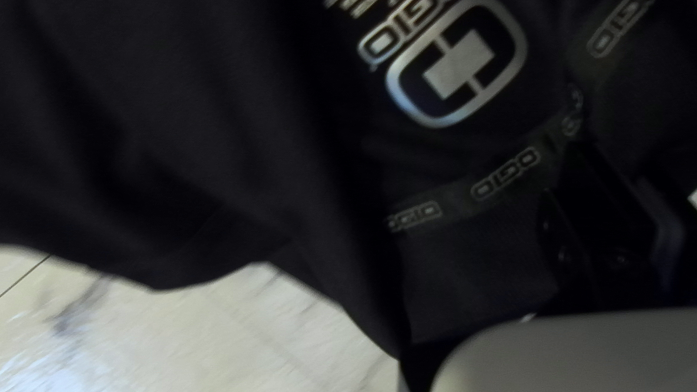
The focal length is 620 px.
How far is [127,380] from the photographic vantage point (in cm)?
30.5

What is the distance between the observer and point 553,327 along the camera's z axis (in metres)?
0.080

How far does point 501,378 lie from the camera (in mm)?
74

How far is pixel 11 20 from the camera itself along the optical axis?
0.607ft

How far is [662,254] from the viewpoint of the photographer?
0.121 metres

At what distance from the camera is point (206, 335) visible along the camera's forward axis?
29.1cm

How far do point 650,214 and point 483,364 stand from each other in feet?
0.215

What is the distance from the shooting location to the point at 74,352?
0.961 feet

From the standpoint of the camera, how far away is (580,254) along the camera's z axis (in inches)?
4.79

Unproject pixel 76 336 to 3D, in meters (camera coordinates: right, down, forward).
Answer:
(-0.125, 0.064, 0.287)

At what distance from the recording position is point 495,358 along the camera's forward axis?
7.7cm

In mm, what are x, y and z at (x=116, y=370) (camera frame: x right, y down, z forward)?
(-111, 84, 301)

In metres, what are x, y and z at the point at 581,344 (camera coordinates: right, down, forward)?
(0.029, 0.018, 0.077)
